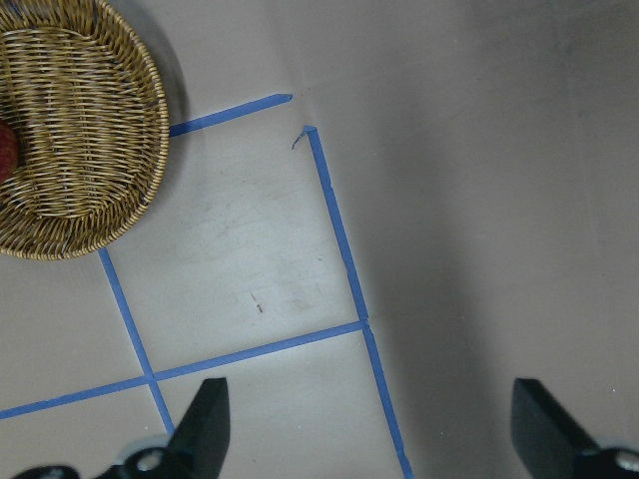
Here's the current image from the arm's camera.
Query: how about point x=80, y=371, is it farther than 66 cm from the camera
Result: no
Query: How far off is point x=438, y=106 from whoever took this picture?
Result: 42.8 cm
Query: Give the depth of point x=221, y=108 relative to the camera.
Result: 43.3 cm
Query: Point x=231, y=99 is how far from the camera?
Result: 43.2 cm
